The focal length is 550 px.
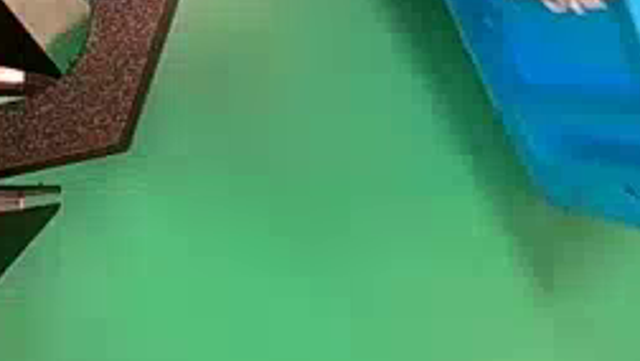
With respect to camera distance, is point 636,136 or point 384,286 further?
point 384,286

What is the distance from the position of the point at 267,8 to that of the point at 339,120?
0.215 ft

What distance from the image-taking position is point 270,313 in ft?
0.911

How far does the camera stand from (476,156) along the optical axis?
31.6 centimetres

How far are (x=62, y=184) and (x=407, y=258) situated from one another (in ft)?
0.594

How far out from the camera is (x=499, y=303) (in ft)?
1.123

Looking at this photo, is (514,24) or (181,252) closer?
(181,252)

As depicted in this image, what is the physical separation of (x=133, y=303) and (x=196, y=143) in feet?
0.256

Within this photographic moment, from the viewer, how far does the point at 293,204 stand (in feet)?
0.895

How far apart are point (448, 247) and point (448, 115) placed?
0.075 metres

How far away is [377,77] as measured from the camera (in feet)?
0.920

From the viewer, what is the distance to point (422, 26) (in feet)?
0.941

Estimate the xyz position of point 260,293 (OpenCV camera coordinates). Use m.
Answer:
(-0.030, 0.055, 0.273)

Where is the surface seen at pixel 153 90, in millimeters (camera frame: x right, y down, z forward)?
(-73, -40, 234)

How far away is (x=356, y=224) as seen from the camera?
0.290m

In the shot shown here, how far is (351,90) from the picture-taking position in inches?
10.85

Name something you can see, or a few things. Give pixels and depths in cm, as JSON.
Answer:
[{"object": "bin", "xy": [504, 69], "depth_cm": 28.5}]

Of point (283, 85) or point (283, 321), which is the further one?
point (283, 321)
